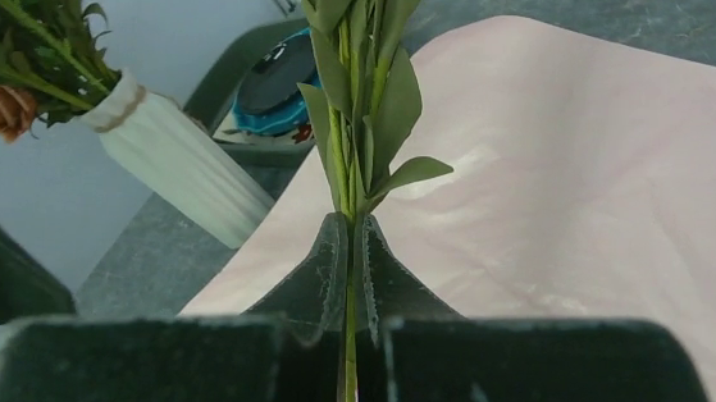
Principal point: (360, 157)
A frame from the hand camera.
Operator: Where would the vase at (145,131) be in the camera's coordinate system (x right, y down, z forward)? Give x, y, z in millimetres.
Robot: -209, -25, 484
